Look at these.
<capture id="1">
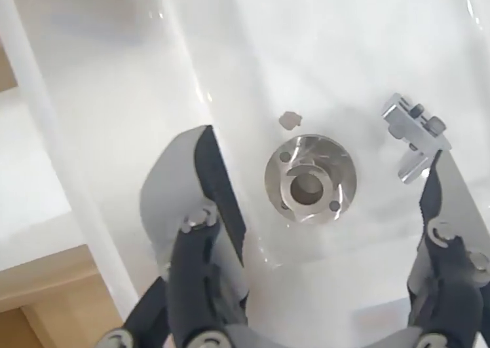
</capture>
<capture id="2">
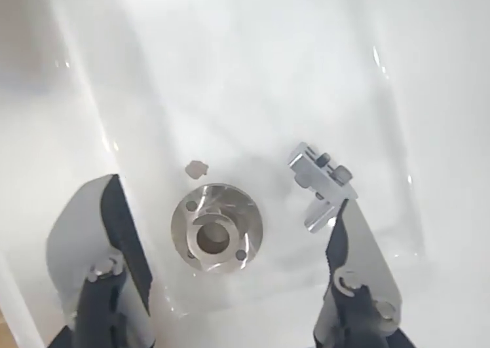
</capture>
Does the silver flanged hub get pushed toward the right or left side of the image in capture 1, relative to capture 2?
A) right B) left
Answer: A
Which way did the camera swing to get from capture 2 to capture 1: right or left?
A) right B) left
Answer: B
